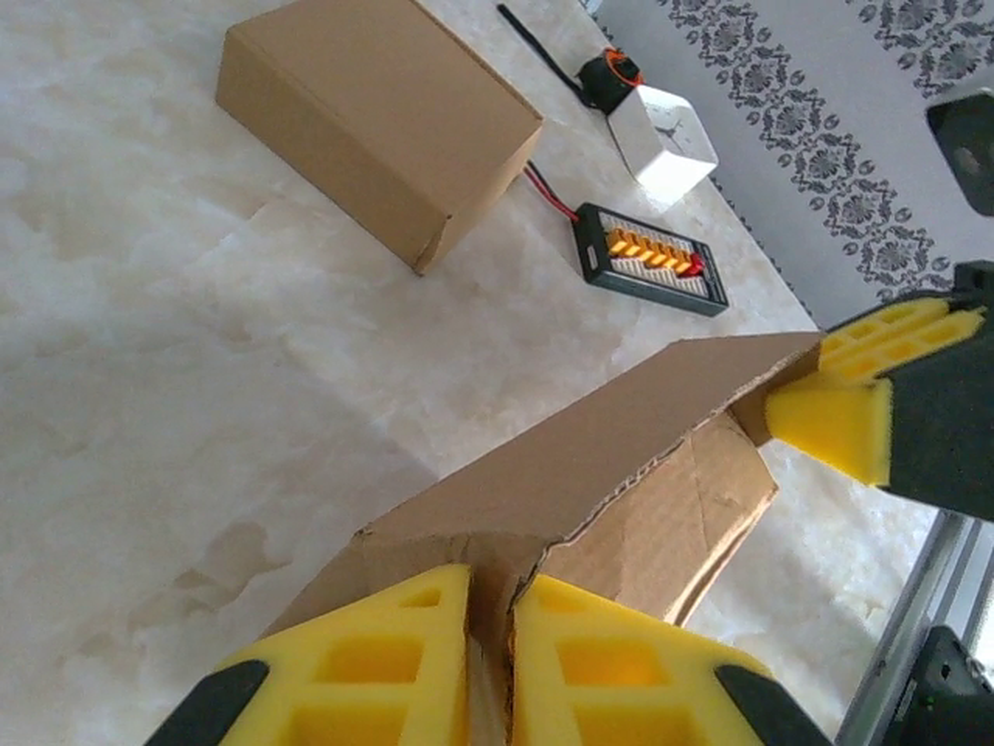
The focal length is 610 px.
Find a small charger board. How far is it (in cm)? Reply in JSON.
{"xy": [632, 257], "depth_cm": 47.5}
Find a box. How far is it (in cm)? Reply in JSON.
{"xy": [657, 131], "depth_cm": 54.7}
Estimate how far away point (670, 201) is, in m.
0.581
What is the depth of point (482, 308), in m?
0.392
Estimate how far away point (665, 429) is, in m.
0.134
